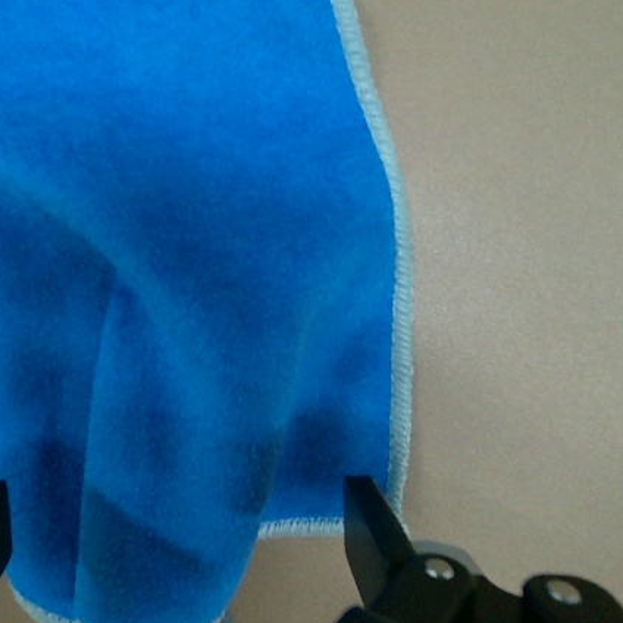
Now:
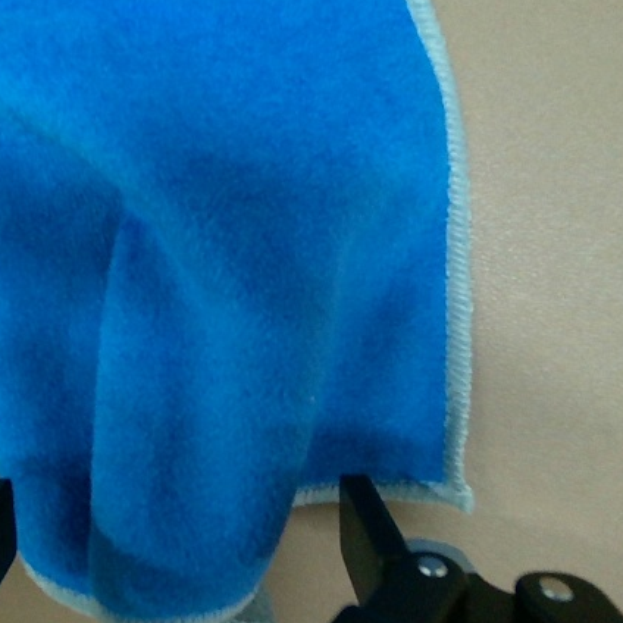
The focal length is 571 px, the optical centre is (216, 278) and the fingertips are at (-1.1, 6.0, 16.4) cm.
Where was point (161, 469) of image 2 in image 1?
[145, 509]
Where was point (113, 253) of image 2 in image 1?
[107, 317]
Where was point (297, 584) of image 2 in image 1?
[257, 609]
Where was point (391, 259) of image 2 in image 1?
[346, 328]
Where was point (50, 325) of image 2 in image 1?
[46, 376]
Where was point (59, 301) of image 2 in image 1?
[55, 355]
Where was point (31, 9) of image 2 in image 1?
[42, 102]
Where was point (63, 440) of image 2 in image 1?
[54, 479]
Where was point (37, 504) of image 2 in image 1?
[28, 536]
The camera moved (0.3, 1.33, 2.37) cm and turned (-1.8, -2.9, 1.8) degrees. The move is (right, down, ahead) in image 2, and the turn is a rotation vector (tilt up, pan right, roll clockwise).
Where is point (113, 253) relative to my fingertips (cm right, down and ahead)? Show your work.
In image 1: (107, 317)
Lens distortion: small
Without the rotation = (107, 317) rotated by (1.8, 2.9, -1.8) degrees = (138, 302)
Parallax in y = 302 - 253 = 49 px
Pixels from centre = 302 - 278 = 24 px
Depth = (focal length · move down - pixels from centre · move ahead) / parallax = (571 · 1.33 - 24 · 2.37) / 49 = (759.43 - 56.88) / 49 = 702.55 / 49 = 14.3 cm
Right of the camera = (x - centre x) · depth / focal length = (113 - 216) · 14.3 / 571 = -2.6 cm
Down from the camera = (y - centre y) · depth / focal length = (253 - 278) · 14.3 / 571 = -0.6 cm
From the fingertips = (right, down, depth) - fingertips = (-2.6, -0.6, 14.3) - (-1.1, 6.0, 16.4) = (-1.5, -6.6, -2.1) cm
Between the fingers? no
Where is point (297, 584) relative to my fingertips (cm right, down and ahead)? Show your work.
In image 1: (257, 609)
Lens distortion: small
Without the rotation = (257, 609) rotated by (1.8, 2.9, -1.8) degrees = (295, 585)
Parallax in x = 295 - 297 = -2 px, too small to triangulate
Estimated depth ≈ 16.8 cm
Right of the camera = (x - centre x) · depth / focal length = (297 - 216) · 16.8 / 571 = 2.4 cm
Down from the camera = (y - centre y) · depth / focal length = (584 - 278) · 16.8 / 571 = 9.0 cm
From the fingertips = (right, down, depth) - fingertips = (2.4, 9.0, 16.8) - (-1.1, 6.0, 16.4) = (3.5, 3.0, 0.4) cm
Between the fingers? no
